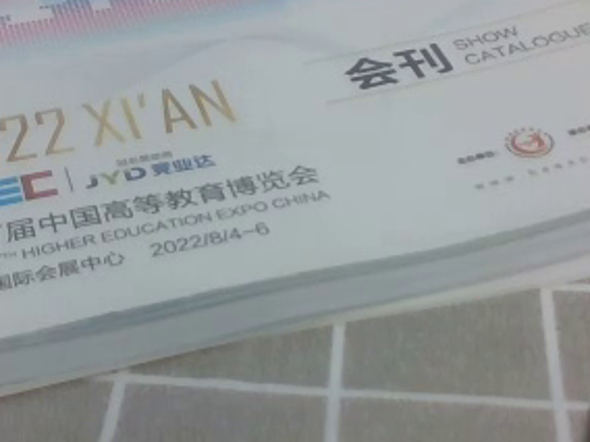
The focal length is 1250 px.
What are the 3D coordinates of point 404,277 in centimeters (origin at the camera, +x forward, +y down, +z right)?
(28.8, 1.3, 2.5)

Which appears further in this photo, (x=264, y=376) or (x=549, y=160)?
(x=549, y=160)

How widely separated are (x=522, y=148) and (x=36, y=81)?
5.02 inches

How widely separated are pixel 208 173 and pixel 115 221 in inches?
1.08

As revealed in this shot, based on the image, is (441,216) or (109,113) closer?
(441,216)

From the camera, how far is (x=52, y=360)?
271 millimetres

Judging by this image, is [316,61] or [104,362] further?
[316,61]

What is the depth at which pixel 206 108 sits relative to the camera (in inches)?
12.74

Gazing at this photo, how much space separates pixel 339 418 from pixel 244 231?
0.049m

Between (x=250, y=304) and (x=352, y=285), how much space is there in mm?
24

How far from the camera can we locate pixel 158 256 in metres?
0.283

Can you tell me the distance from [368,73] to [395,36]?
19 mm

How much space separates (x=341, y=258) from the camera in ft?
0.929

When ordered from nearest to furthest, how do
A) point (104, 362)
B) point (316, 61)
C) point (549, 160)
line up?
point (104, 362) → point (549, 160) → point (316, 61)

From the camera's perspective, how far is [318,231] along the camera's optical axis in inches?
11.40

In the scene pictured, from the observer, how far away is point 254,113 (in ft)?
1.056

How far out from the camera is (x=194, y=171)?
305 millimetres

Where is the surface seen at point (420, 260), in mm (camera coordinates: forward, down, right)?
(287, 9, 28)

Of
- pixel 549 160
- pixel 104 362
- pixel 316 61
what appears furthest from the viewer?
pixel 316 61

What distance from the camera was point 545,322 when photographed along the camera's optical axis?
29.3cm

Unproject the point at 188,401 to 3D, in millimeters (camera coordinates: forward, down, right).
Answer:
(273, 40, -23)

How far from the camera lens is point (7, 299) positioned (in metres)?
0.272
